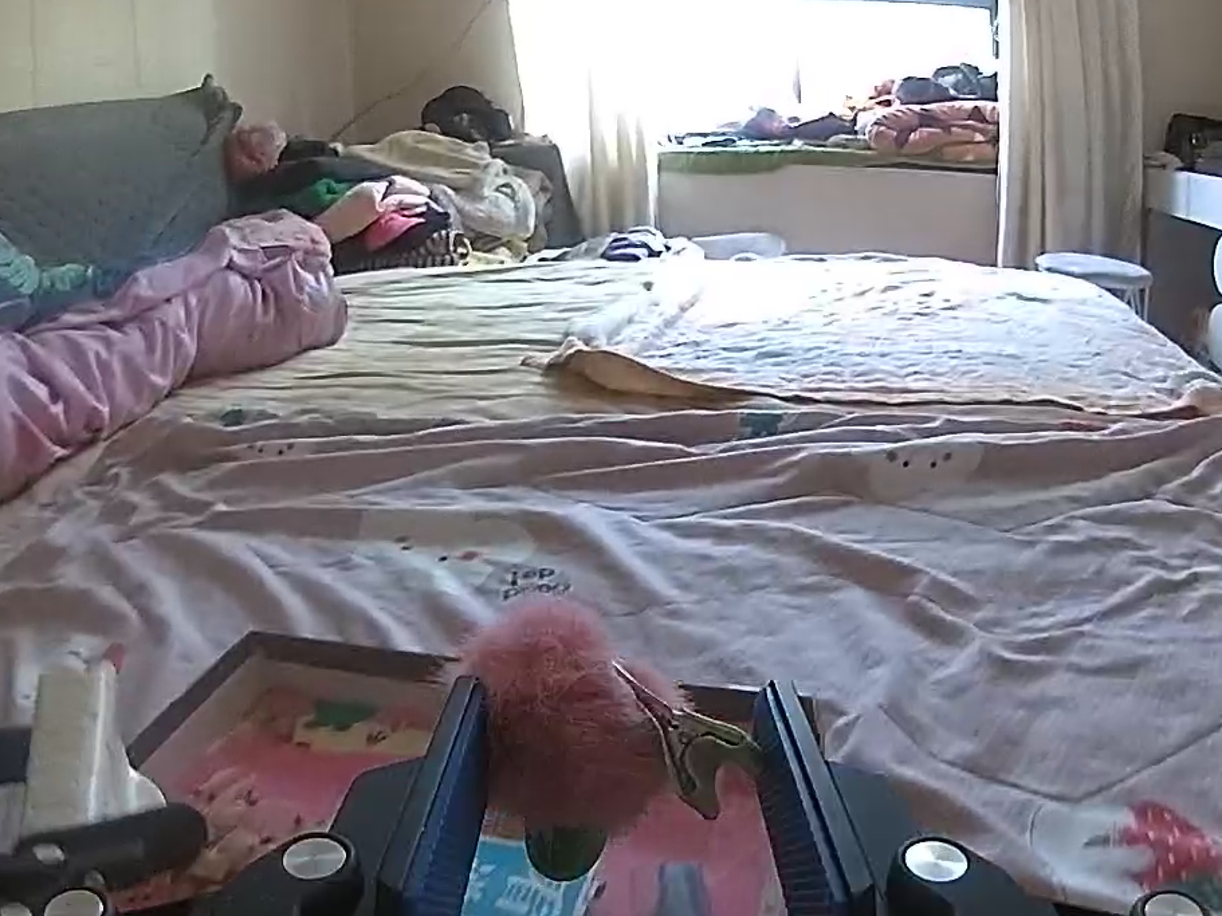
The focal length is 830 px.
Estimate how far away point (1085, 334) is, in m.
1.010
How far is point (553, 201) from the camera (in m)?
2.638
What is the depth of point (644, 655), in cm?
44.4
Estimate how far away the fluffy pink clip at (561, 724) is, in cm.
12.4
